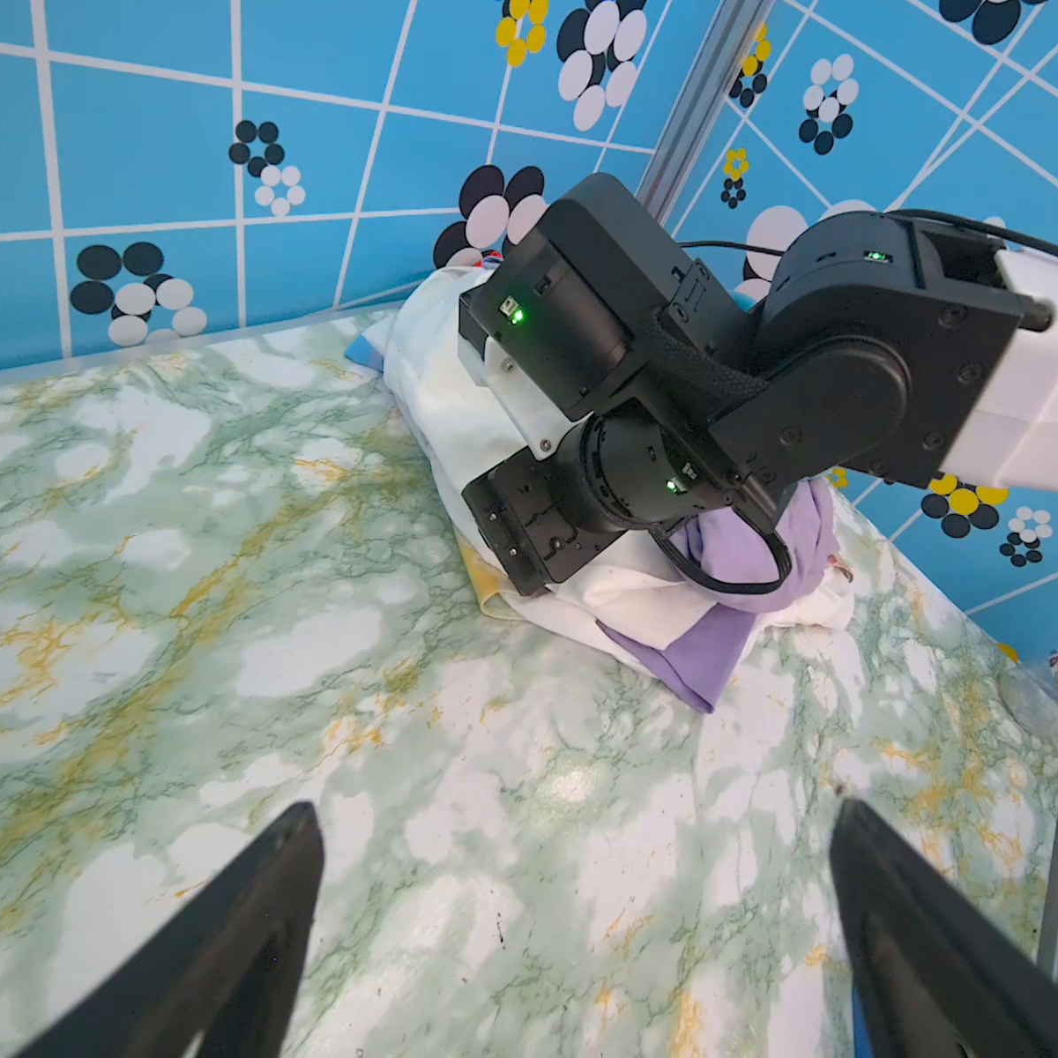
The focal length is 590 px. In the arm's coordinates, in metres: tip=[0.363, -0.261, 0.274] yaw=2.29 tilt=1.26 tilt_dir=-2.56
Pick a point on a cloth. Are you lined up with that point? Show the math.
Cloth: at (628, 607)
Spot straight below the gripper: (354, 1007)
Offset right in the picture ~ 0.131 m
Offset up in the picture ~ 0.199 m
Picture right, in the arm's axes = (cos(yaw), sin(yaw)) = (cos(2.29), sin(2.29)) = (-0.659, 0.752)
Picture up, in the arm's axes = (-sin(yaw), cos(yaw)) = (-0.752, -0.659)
Move = offset right * picture right + offset up * picture up = 0.131 * (-0.659, 0.752) + 0.199 * (-0.752, -0.659) = (-0.236, -0.033) m
Goal = tip + move = (0.363, -0.261) + (-0.236, -0.033) = (0.127, -0.294) m
Distance to move = sqrt((-0.236)**2 + (-0.033)**2) = 0.238 m
Lined up (within 0.02 m)? 0.238 >= 0.02, so no
